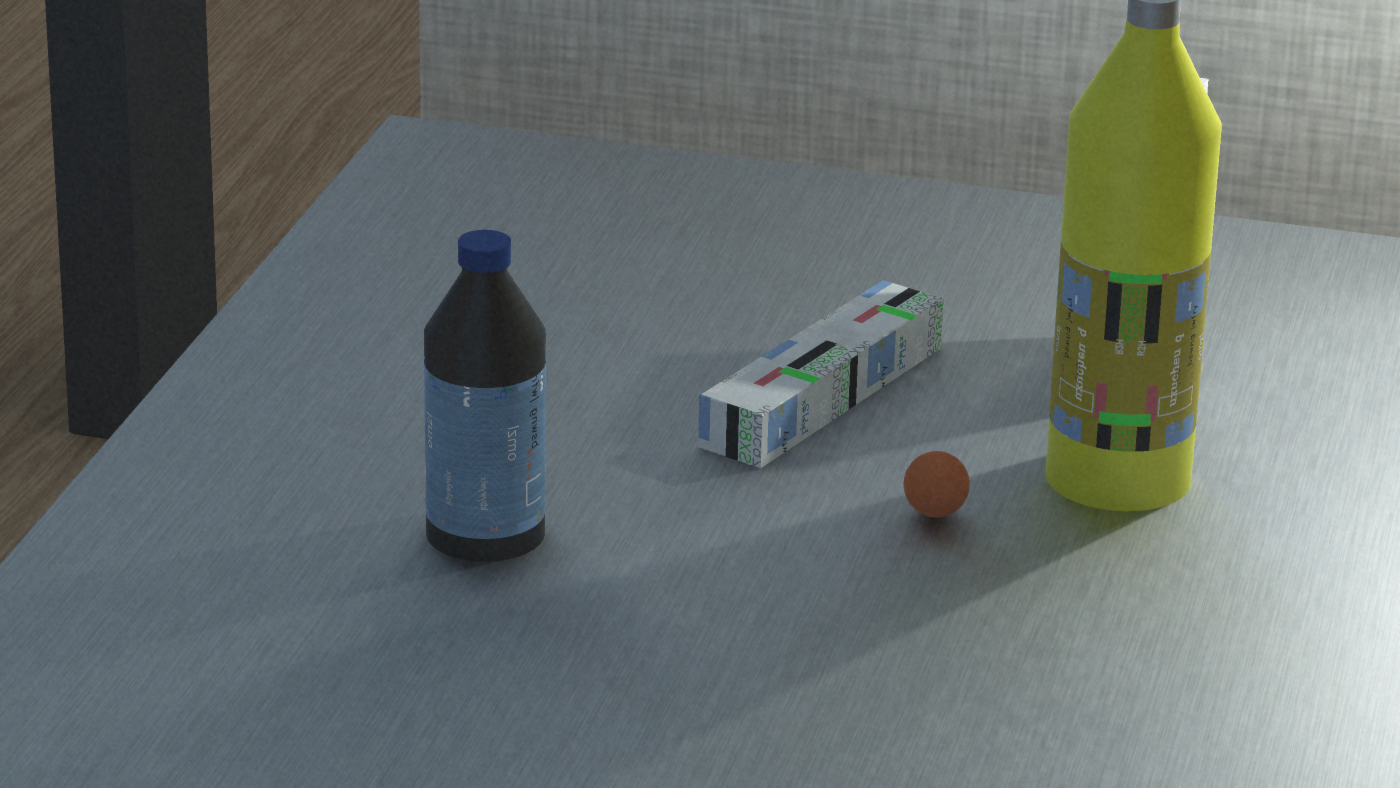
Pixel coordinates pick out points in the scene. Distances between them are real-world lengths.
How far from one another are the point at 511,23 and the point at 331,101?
208.2 centimetres

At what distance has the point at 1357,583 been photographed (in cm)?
230.7

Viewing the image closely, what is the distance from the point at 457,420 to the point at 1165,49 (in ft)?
1.492

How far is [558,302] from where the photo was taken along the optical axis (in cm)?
262.3

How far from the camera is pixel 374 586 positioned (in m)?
2.280

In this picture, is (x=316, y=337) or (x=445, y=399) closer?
(x=445, y=399)

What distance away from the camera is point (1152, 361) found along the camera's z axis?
7.666ft

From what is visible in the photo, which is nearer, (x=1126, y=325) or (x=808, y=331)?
(x=1126, y=325)

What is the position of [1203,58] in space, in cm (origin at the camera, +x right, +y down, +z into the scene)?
(35.7, -23.8, 283.6)

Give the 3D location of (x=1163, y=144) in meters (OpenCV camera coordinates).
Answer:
(0.264, -0.142, 2.276)

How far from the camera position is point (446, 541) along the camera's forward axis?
7.581 feet

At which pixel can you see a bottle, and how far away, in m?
(1133, 272), 2.310 m

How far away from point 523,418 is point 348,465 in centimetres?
17.7

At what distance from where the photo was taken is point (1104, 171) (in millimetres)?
2291

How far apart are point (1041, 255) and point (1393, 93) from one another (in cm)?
30.1

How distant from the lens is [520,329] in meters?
2.259

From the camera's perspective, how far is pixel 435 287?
263.9cm
